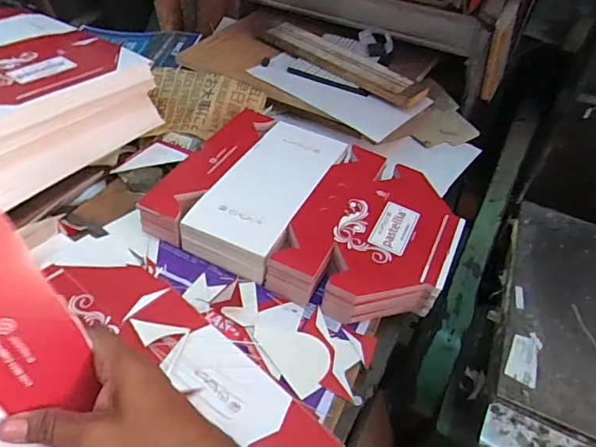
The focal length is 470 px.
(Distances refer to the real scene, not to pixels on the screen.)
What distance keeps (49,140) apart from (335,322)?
0.469m

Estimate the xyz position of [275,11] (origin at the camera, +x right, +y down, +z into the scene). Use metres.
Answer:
(-0.049, -0.477, 1.060)

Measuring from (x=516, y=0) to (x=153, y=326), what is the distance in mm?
716

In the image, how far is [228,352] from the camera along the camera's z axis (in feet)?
1.620

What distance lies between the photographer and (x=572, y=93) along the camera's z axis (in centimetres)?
79.6

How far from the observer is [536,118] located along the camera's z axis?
875mm

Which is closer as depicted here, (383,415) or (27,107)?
(27,107)

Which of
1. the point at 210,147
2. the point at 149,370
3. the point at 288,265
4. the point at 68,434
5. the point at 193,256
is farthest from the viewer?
the point at 210,147

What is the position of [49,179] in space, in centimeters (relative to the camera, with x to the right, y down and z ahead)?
(-35.2, -6.3, 67.8)

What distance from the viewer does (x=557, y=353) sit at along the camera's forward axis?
1.569ft

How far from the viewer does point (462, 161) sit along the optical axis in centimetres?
81.2

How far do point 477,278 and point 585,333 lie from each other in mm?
205

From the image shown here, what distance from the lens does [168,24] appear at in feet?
3.360

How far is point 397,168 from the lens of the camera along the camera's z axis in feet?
2.370

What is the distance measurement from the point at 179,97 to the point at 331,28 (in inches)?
14.40

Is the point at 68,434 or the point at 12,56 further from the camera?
the point at 12,56

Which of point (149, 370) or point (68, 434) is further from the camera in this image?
point (149, 370)

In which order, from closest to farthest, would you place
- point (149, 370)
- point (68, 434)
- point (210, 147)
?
point (68, 434) < point (149, 370) < point (210, 147)

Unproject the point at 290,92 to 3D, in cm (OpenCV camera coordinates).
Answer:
(-1.4, -24.4, 87.6)

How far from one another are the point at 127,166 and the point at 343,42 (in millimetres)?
512

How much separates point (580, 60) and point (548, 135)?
0.165 m

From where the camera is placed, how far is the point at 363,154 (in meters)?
0.728

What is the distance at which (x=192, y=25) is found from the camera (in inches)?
39.78
